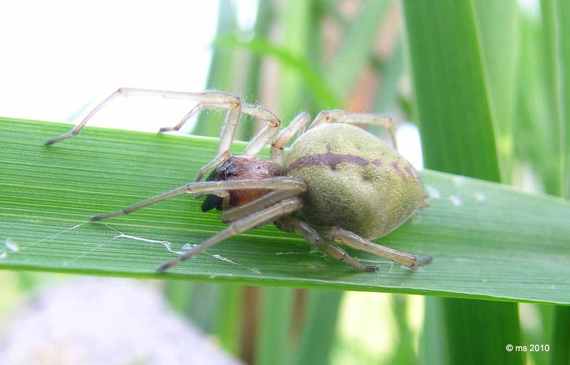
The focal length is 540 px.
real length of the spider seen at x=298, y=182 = 0.9 inches
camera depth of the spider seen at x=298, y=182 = 1.4 inches
